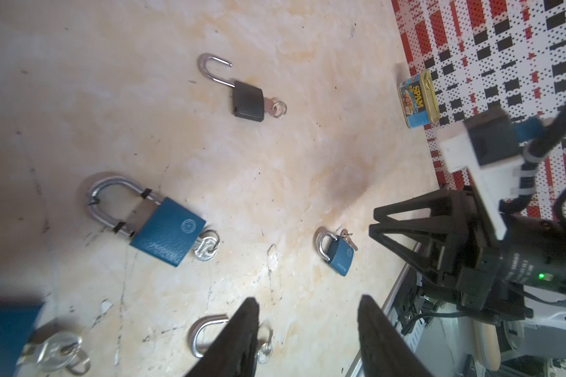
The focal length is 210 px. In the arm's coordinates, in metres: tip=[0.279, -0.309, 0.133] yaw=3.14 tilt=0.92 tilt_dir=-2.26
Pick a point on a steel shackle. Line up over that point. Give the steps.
Steel shackle: at (117, 224)
Spot straight below the gripper: (216, 273)
Offset right in the picture ≈ -0.070 m
Offset up in the picture ≈ 0.038 m
Picture right, in the arm's axes = (cos(yaw), sin(yaw)) = (cos(3.14), sin(3.14)) = (-1.000, 0.002)
Picture up, in the arm's axes = (-sin(yaw), cos(yaw)) = (-0.002, -1.000)
Move = offset right × picture right + offset up × picture up = -0.070 × (-1.000, 0.002) + 0.038 × (-0.002, -1.000) = (0.070, -0.038) m
New position = tip + move = (0.279, -0.309) + (0.070, -0.038) = (0.349, -0.347) m
Length of the move = √(0.070² + (-0.038)²) = 0.080 m
Already lined up (within 0.02 m)? 0.080 ≥ 0.02, so no
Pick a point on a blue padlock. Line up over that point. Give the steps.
Blue padlock: at (338, 256)
Spot straight below the gripper: (216, 273)
Offset right in the picture ≈ 0.145 m
Offset up in the picture ≈ 0.005 m
Picture right, in the arm's axes = (cos(yaw), sin(yaw)) = (cos(3.14), sin(3.14)) = (-1.000, 0.002)
Picture up, in the arm's axes = (-sin(yaw), cos(yaw)) = (-0.002, -1.000)
Move = offset right × picture right + offset up × picture up = 0.145 × (-1.000, 0.002) + 0.005 × (-0.002, -1.000) = (-0.145, -0.005) m
New position = tip + move = (0.279, -0.309) + (-0.145, -0.005) = (0.134, -0.314) m
Length of the move = √((-0.145)² + (-0.005)²) = 0.145 m
Already lined up (within 0.02 m)? 0.145 ≥ 0.02, so no
